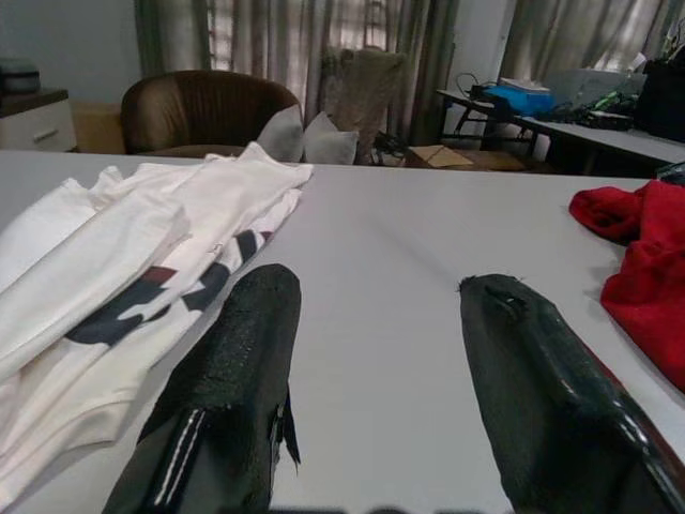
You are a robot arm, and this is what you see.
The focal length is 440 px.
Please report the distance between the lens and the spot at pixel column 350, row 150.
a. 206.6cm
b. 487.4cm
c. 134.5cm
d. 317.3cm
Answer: c. 134.5cm
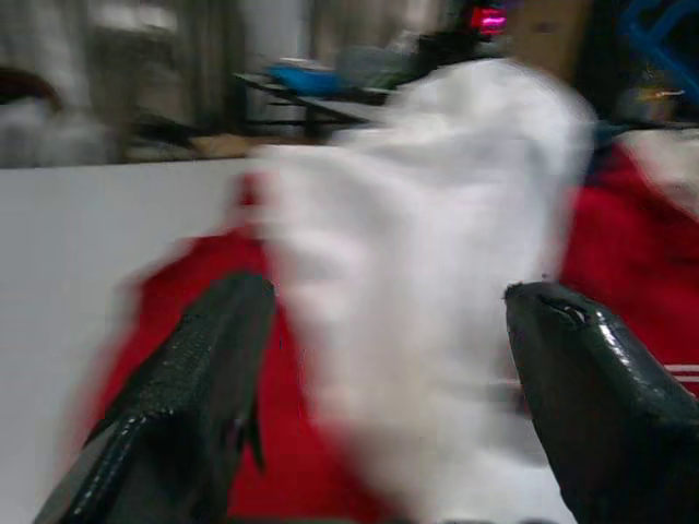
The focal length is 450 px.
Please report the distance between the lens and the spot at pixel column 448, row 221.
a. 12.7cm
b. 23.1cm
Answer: b. 23.1cm
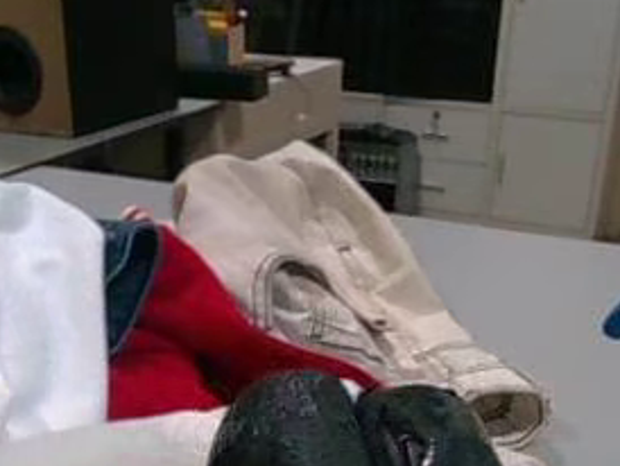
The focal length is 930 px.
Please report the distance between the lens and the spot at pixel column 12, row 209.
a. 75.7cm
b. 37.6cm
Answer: b. 37.6cm
